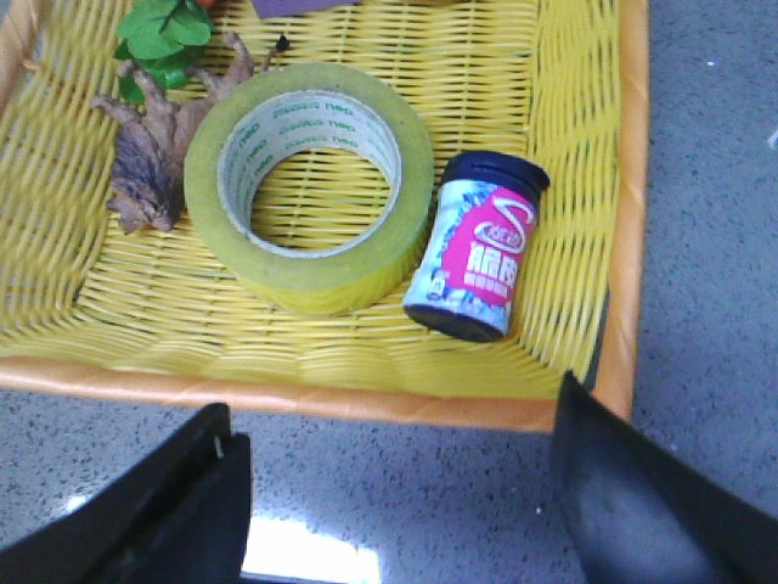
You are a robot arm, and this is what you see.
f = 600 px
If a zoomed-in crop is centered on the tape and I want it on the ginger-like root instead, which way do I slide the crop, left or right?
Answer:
left
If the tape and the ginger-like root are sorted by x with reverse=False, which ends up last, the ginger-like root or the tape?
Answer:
the tape
